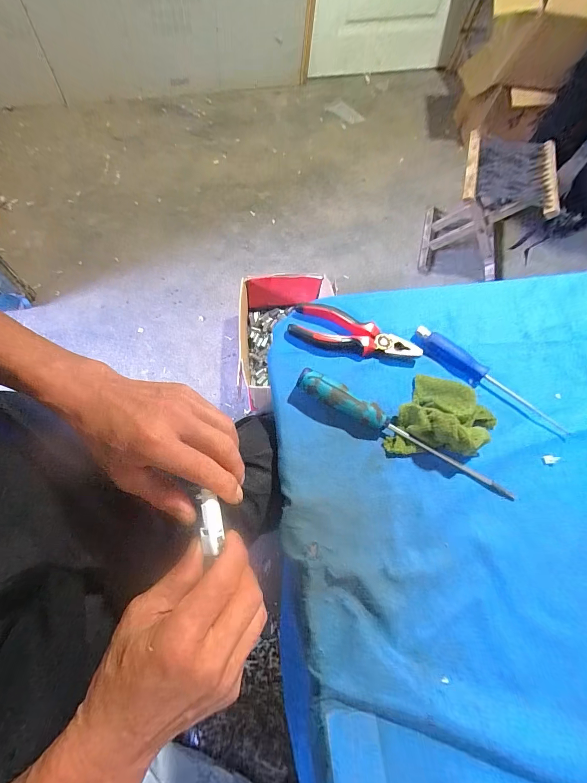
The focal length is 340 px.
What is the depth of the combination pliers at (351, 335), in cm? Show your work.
Edge pixels: (294, 310), (422, 353)
True size across the line of sight ≈ 16.8 cm
Size in the image = √((422 − 294)² + (353 − 310)²) = 135 px
Distance = focal length × true size ÷ size in the image = 340 × 16.8 ÷ 135 = 42.3 cm
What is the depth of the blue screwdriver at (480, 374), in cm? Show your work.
Edge pixels: (415, 331), (562, 436)
True size across the line of sight ≈ 21.0 cm
Size in the image = √((562 − 415)² + (436 − 331)²) = 181 px
Distance = focal length × true size ÷ size in the image = 340 × 21.0 ÷ 181 = 39.4 cm
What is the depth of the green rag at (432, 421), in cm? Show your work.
Edge pixels: (391, 417), (495, 417)
True size across the line of sight ≈ 11.2 cm
Size in the image = 495 − 391 = 104 px
Distance = focal length × true size ÷ size in the image = 340 × 11.2 ÷ 104 = 36.6 cm
